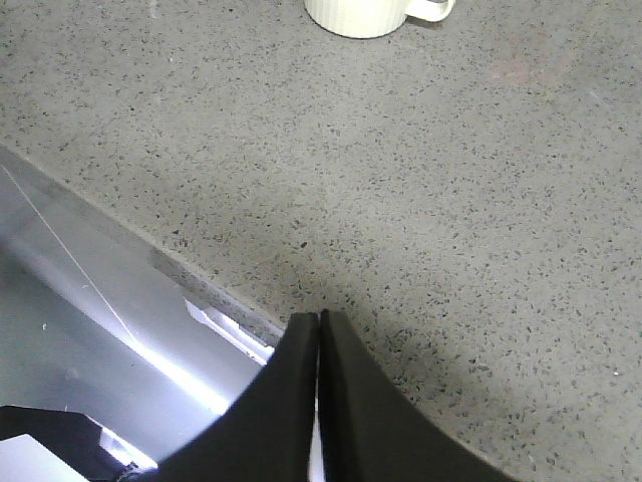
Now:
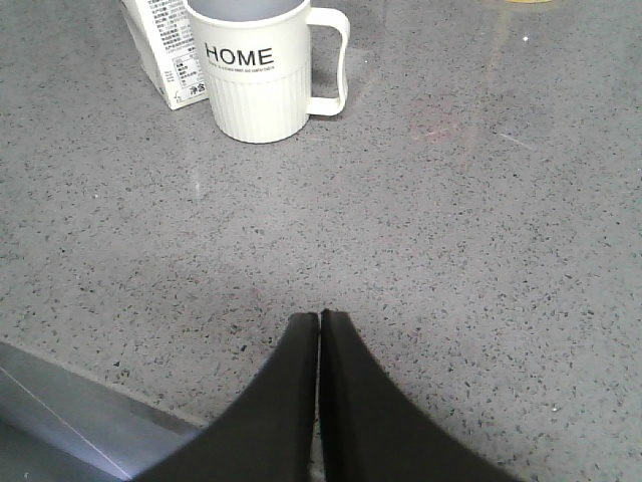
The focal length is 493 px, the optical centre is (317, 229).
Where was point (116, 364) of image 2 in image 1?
[175, 232]
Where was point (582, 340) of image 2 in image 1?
out of view
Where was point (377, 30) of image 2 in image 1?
out of view
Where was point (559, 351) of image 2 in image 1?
[631, 318]
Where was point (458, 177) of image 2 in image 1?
[559, 117]
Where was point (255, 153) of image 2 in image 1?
[342, 47]
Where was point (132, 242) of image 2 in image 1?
[203, 115]
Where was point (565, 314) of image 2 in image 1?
out of view
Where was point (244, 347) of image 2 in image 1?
[304, 244]
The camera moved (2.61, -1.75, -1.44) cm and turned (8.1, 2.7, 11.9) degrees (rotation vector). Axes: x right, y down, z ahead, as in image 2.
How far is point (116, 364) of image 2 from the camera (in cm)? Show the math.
In image 1: (175, 232)
Lens distortion: small
Corrected for the turn = (175, 232) rotated by (-8.1, -2.7, -11.9) degrees = (158, 335)
Disparity in x = 158 - 116 = 42 px
Pixels from centre = 158 - 317 = -159 px
Depth = (focal length * move right - pixels from centre * move ahead) / disparity = (493 * 2.61 - (-159) * (-1.44)) / 42 = (1286.73 - 228.96) / 42 = 1057.77 / 42 = 25.2 cm
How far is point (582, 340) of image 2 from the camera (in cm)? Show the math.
In image 1: out of view, so can't triangulate
Depth ≈ 26.6 cm
